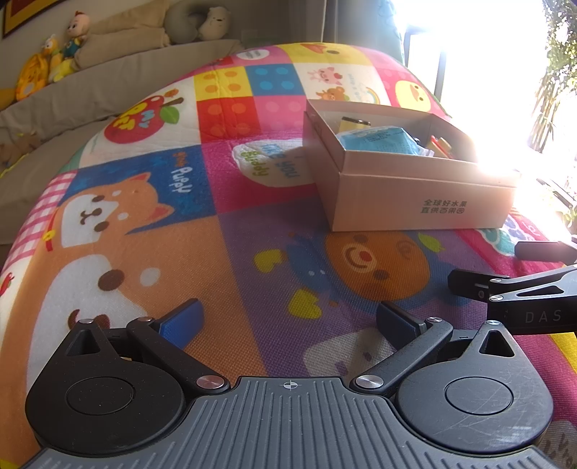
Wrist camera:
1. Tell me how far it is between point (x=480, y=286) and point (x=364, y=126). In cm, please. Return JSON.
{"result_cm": 23.4}
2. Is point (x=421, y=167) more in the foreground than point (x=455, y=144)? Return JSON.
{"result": true}
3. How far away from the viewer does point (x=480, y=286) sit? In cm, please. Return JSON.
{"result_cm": 13.8}
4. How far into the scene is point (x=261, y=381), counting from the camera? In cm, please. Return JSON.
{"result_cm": 6.3}
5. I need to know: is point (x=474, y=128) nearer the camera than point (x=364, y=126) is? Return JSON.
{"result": false}
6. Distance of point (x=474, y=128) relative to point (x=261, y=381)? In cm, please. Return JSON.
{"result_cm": 280.0}
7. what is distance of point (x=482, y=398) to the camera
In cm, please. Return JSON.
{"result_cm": 4.4}
